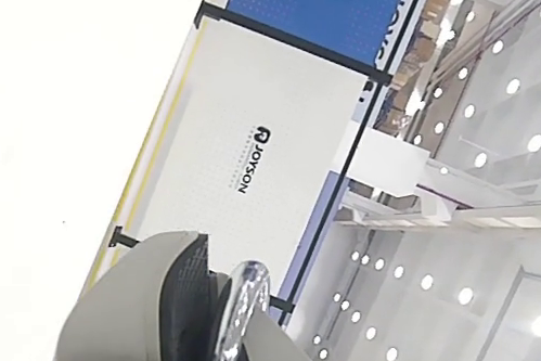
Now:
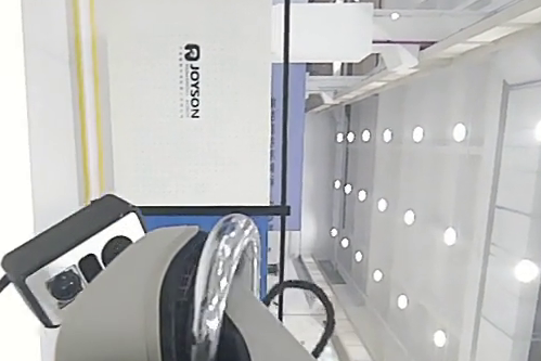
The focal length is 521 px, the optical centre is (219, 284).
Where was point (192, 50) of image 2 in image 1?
[262, 133]
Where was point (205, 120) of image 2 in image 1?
[249, 197]
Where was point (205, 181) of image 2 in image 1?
[227, 251]
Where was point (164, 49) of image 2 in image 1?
[238, 122]
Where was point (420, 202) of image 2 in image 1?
[406, 344]
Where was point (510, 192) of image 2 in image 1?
out of view
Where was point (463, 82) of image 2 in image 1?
[484, 253]
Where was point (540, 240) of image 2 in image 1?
out of view
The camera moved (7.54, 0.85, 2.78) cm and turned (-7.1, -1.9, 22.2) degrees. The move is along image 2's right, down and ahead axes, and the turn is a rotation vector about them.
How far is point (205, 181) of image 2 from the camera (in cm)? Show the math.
Same point in image 1: (227, 251)
Lens distortion: small
With the camera's turn undone = (227, 251) rotated by (7.1, 1.9, -22.2) degrees = (218, 183)
Parallax in x = 218 - 205 = 13 px
Pixels from centre = 218 - 219 = -1 px
Depth = (focal length * move right - pixels from centre * move ahead) / parallax = (521 * 7.54 - (-1) * 2.78) / 13 = (3928.34 - (-2.78)) / 13 = 3931.12 / 13 = 302.4 cm
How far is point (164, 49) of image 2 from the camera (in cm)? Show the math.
Same point in image 1: (238, 122)
Lens distortion: small
With the camera's turn undone = (238, 122) rotated by (7.1, 1.9, -22.2) degrees = (178, 51)
Parallax in x = 178 - 164 = 14 px
Pixels from centre = 178 - 219 = -41 px
Depth = (focal length * move right - pixels from centre * move ahead) / parallax = (521 * 7.54 - (-41) * 2.78) / 14 = (3928.34 - (-113.98)) / 14 = 4042.32 / 14 = 288.7 cm
